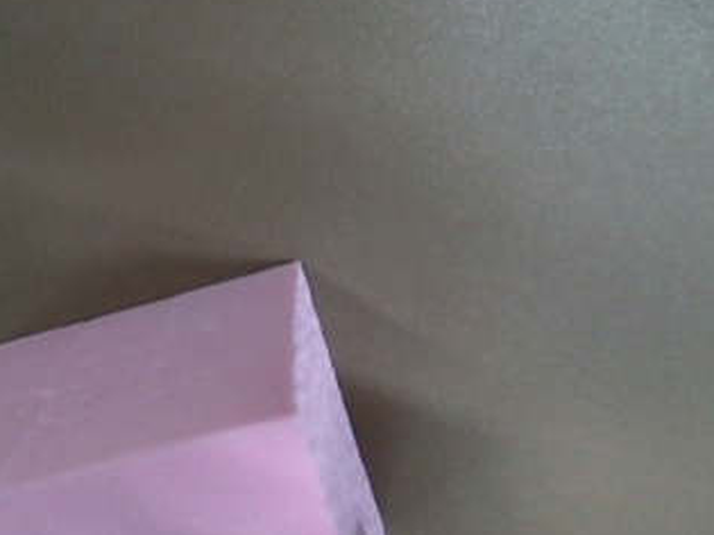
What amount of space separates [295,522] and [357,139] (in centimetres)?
7.0

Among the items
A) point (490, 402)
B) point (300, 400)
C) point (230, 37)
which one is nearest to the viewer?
point (300, 400)

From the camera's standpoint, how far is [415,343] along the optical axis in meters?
0.164

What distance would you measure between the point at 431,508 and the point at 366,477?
0.057ft

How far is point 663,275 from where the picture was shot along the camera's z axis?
0.163 m

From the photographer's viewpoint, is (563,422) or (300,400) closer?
(300,400)

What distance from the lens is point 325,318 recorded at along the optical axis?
0.161 meters

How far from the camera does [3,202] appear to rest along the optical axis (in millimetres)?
150

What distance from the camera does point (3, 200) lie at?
15.0 cm

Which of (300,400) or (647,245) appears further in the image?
(647,245)

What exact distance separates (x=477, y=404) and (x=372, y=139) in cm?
5.4

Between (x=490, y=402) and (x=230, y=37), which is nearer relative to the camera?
(x=230, y=37)

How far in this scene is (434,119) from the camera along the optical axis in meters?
0.152

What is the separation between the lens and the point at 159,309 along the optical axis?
0.503ft

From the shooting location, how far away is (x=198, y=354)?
12.6 centimetres

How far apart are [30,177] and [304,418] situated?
0.075 m

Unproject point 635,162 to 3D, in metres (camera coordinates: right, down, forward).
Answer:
(0.047, -0.018, 0.156)

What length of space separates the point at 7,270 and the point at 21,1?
1.89 inches

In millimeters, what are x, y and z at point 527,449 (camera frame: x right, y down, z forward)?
(32, 35, 172)

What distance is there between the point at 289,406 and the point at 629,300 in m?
0.083

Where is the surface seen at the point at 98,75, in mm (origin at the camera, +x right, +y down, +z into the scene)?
(-44, -33, 145)

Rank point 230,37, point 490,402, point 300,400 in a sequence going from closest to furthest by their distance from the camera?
point 300,400
point 230,37
point 490,402

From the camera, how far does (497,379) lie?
6.59 inches
